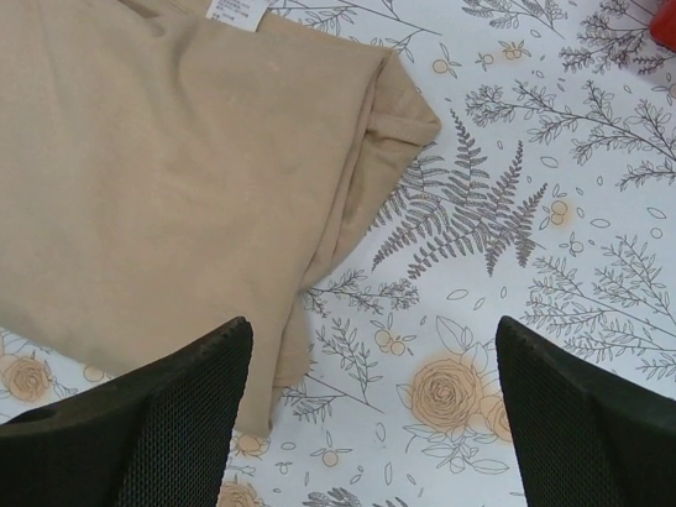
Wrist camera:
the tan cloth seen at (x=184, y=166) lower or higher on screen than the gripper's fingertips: higher
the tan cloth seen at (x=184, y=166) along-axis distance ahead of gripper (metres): 0.124
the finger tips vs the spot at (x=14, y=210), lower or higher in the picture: lower
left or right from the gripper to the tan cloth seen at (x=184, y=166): left
